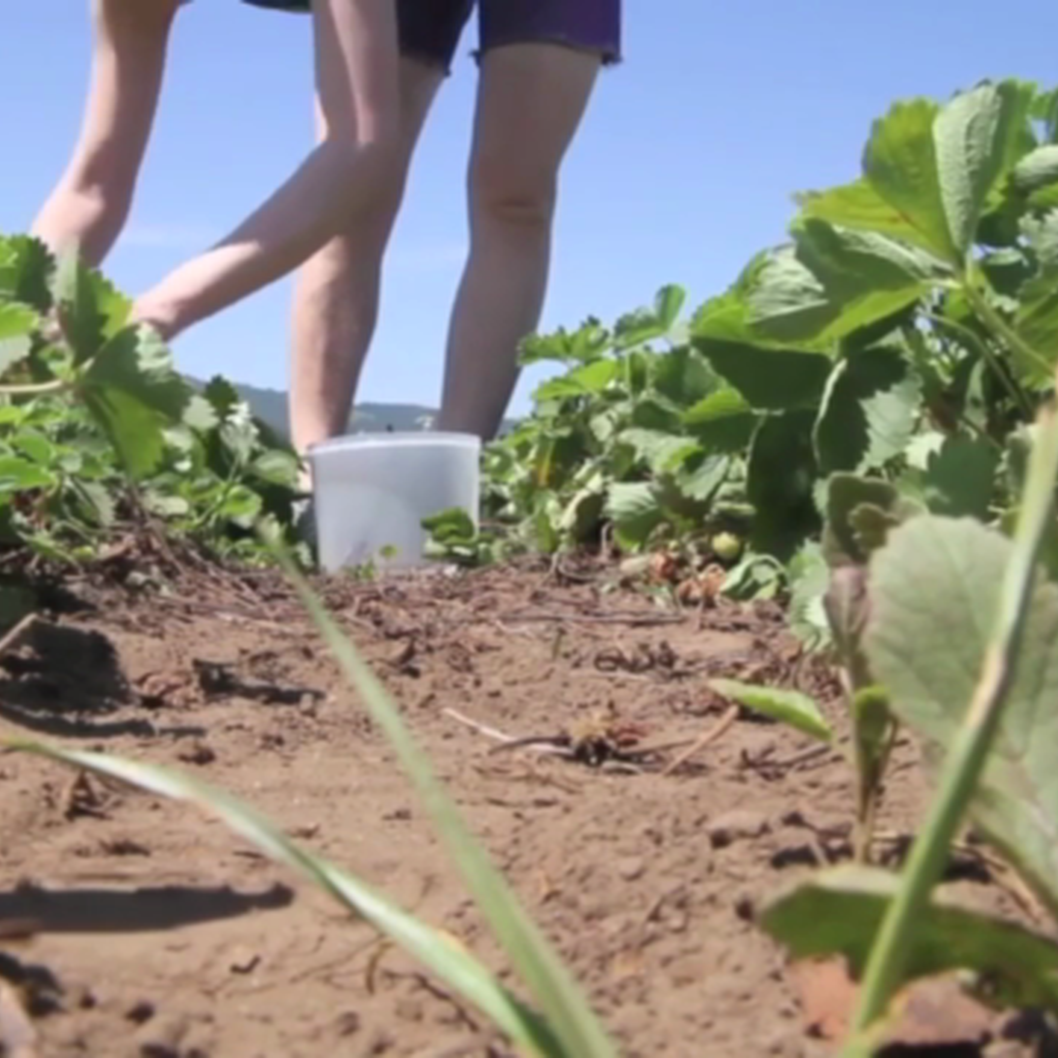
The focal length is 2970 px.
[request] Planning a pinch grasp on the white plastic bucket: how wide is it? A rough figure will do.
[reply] approximately 0.2 m
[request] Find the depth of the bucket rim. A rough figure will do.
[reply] approximately 3.5 m
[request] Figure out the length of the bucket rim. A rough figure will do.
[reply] approximately 0.2 m
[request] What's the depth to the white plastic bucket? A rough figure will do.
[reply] approximately 3.5 m
